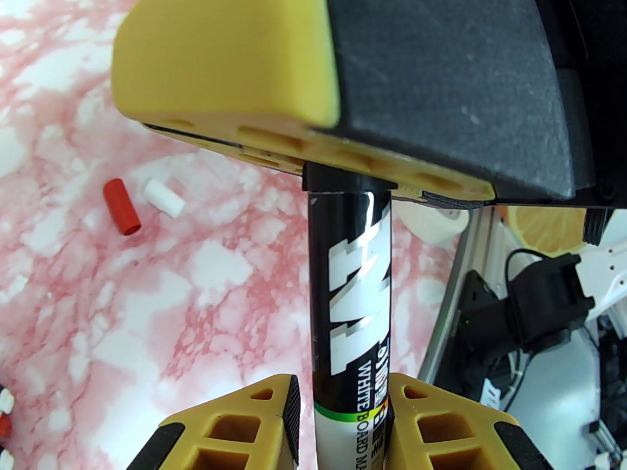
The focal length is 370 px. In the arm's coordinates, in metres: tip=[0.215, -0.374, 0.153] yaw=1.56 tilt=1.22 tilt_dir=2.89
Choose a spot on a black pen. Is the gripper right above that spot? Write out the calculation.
Black pen: pixel (346, 281)
Where the gripper would land: (186, 407)
Offset right in the picture: about -0.022 m (measured in the arm's xy plane; from this camera angle, the point appears right of the landing spot)
Offset up in the picture: about 0.006 m
Picture right, in the arm's axes = (cos(yaw), sin(yaw)) = (cos(1.56), sin(1.56)) = (0.011, 1.000)
Picture up, in the arm's axes = (-sin(yaw), cos(yaw)) = (-1.000, 0.011)
Move = offset right * picture right + offset up * picture up = -0.022 * (0.011, 1.000) + 0.006 * (-1.000, 0.011) = (-0.006, -0.022) m
Target = tip + move = (0.215, -0.374) + (-0.006, -0.022) = (0.209, -0.396) m
Length of the move = sqrt((-0.006)^2 + (-0.022)^2) = 0.023 m
Lined up (within 0.02 m)? 0.023 >= 0.02, so no
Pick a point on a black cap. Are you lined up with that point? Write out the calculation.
Black cap: pixel (346, 182)
Where the gripper would land: (186, 407)
Offset right in the picture: about -0.028 m (measured in the arm's xy plane; from this camera angle, the point appears right of the landing spot)
Offset up in the picture: about 0.016 m
Picture right, in the arm's axes = (cos(yaw), sin(yaw)) = (cos(1.56), sin(1.56)) = (0.011, 1.000)
Picture up, in the arm's axes = (-sin(yaw), cos(yaw)) = (-1.000, 0.011)
Move = offset right * picture right + offset up * picture up = -0.028 * (0.011, 1.000) + 0.016 * (-1.000, 0.011) = (-0.016, -0.028) m
Target = tip + move = (0.215, -0.374) + (-0.016, -0.028) = (0.199, -0.402) m
Length of the move = sqrt((-0.016)^2 + (-0.028)^2) = 0.032 m
Lined up (within 0.02 m)? 0.032 >= 0.02, so no
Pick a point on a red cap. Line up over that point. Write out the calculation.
Red cap: pixel (121, 200)
Where the gripper would land: (186, 407)
Offset right in the picture: about -0.072 m
Offset up in the picture: about 0.119 m
Picture right, in the arm's axes = (cos(yaw), sin(yaw)) = (cos(1.56), sin(1.56)) = (0.011, 1.000)
Picture up, in the arm's axes = (-sin(yaw), cos(yaw)) = (-1.000, 0.011)
Move = offset right * picture right + offset up * picture up = -0.072 * (0.011, 1.000) + 0.119 * (-1.000, 0.011) = (-0.120, -0.071) m
Target = tip + move = (0.215, -0.374) + (-0.120, -0.071) = (0.095, -0.445) m
Length of the move = sqrt((-0.120)^2 + (-0.071)^2) = 0.139 m
Already lined up (within 0.02 m)? 0.139 >= 0.02, so no
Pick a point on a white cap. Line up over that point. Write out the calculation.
White cap: pixel (163, 197)
Where the gripper would land: (186, 407)
Offset right in the picture: about -0.043 m
Offset up in the picture: about 0.136 m
Picture right, in the arm's axes = (cos(yaw), sin(yaw)) = (cos(1.56), sin(1.56)) = (0.011, 1.000)
Picture up, in the arm's axes = (-sin(yaw), cos(yaw)) = (-1.000, 0.011)
Move = offset right * picture right + offset up * picture up = -0.043 * (0.011, 1.000) + 0.136 * (-1.000, 0.011) = (-0.136, -0.042) m
Target = tip + move = (0.215, -0.374) + (-0.136, -0.042) = (0.079, -0.416) m
Length of the move = sqrt((-0.136)^2 + (-0.042)^2) = 0.142 m
Already lined up (within 0.02 m)? 0.142 >= 0.02, so no
